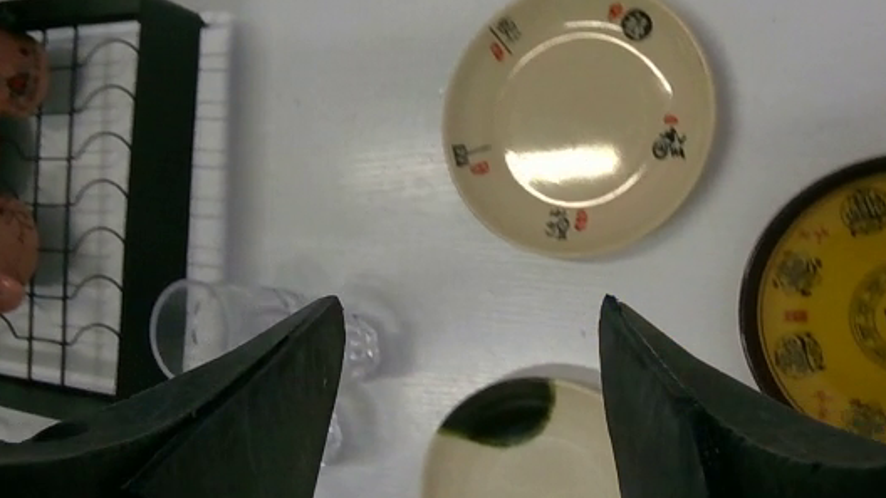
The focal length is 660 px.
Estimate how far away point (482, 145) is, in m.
0.388
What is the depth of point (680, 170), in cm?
34.3
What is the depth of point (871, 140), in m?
0.317
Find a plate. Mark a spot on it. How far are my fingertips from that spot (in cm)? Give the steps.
Where the fingertips would meet: pixel (468, 316), depth ≈ 14.9 cm
Plate: pixel (581, 108), depth ≈ 36.9 cm
Ahead = object depth − fingertip depth = 36.9 − 14.9 = 22.0 cm
Right of the fingertips ≈ 5.6 cm
Down from the fingertips ≈ -8.9 cm
Total distance = √(ahead² + right² + down²) = √(22.0² + 5.6² + (-8.9)²) = 24.4 cm
